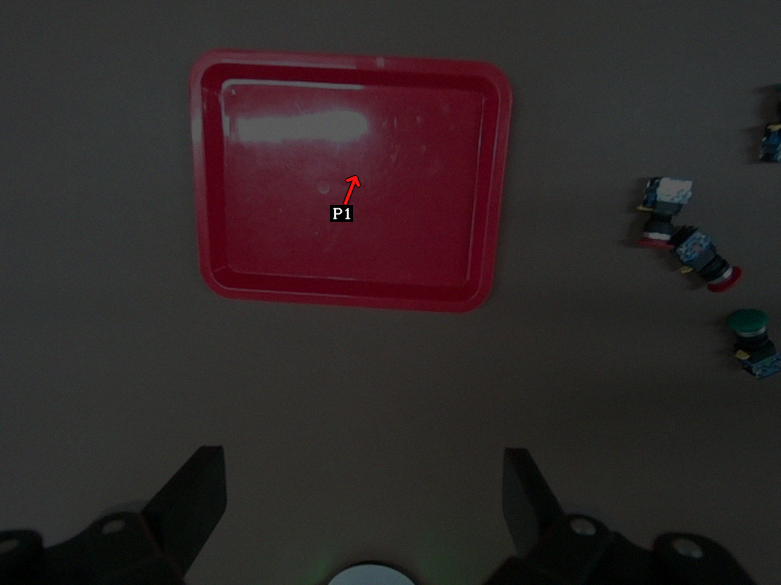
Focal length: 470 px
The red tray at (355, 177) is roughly 13.1 inches across.
